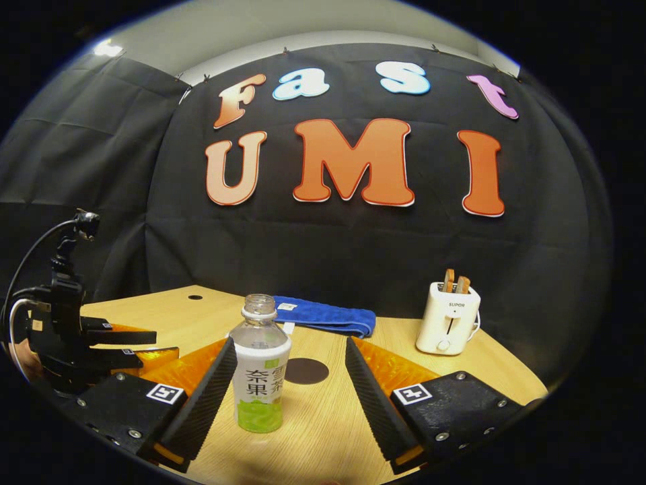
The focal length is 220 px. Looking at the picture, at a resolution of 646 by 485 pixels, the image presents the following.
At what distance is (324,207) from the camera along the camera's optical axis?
59.9cm

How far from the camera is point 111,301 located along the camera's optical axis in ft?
1.342

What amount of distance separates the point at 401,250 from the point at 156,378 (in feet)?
1.904

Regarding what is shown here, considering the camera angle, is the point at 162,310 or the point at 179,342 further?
the point at 162,310

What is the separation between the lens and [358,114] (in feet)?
1.834

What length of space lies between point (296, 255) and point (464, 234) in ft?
1.634

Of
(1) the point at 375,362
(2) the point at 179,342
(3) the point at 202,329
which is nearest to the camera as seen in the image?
(1) the point at 375,362

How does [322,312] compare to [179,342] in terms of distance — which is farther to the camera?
[322,312]

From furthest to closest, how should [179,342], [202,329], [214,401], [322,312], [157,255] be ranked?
[157,255] → [322,312] → [202,329] → [179,342] → [214,401]

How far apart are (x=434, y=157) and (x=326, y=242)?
0.424m

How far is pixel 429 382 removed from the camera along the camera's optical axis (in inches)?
2.71

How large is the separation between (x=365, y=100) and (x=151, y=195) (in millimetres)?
993

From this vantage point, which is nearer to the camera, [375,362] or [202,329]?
[375,362]

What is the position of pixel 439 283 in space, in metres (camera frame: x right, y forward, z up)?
(0.315, 0.507, -0.118)

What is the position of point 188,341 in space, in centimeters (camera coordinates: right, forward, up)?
(-28.2, 34.9, -24.3)

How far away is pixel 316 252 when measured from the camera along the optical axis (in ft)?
2.037

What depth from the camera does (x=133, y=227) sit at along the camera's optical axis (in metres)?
0.659

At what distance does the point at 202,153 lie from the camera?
2.364ft

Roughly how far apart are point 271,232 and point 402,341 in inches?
20.32

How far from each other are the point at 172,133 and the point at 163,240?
2.083 ft

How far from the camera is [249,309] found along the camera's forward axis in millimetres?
159

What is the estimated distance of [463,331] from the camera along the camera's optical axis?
343 mm

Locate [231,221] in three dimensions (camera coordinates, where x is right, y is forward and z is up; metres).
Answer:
(-0.309, 0.686, 0.082)
